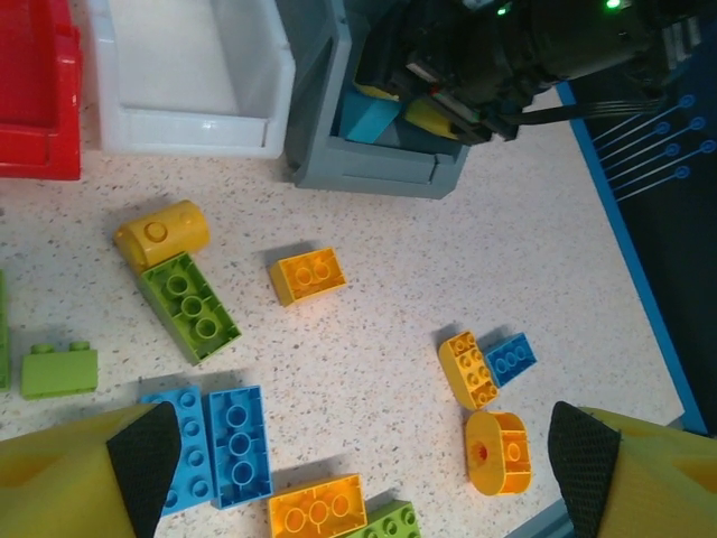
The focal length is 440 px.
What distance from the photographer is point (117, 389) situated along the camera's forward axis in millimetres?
250

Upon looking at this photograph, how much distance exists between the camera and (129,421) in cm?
7.8

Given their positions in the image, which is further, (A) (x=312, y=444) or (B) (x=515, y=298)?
(B) (x=515, y=298)

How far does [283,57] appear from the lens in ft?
0.988

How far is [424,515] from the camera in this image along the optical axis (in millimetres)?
327

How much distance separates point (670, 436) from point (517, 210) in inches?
19.05

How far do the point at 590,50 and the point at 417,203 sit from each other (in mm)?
240

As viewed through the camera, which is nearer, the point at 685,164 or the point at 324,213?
the point at 324,213

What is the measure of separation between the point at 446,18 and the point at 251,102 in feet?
0.530

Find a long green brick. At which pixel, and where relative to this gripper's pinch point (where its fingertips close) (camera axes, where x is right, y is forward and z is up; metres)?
(187,305), offset (-0.107, 0.177, 0.011)

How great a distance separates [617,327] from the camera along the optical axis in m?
0.561

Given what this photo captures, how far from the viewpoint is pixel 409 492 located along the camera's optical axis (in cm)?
32.7

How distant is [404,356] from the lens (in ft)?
1.202

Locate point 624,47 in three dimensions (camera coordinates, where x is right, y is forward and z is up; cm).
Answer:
(12.1, 19.5, 10.0)

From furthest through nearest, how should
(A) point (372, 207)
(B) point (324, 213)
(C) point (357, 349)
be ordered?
(A) point (372, 207), (B) point (324, 213), (C) point (357, 349)

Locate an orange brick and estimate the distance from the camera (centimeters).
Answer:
[315,509], 27.0 centimeters

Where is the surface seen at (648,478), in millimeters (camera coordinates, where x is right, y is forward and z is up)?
(42, 63, -31)

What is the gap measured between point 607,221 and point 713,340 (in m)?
0.215

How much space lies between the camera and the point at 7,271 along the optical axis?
0.789ft

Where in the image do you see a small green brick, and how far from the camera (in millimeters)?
(58, 370), 213 millimeters
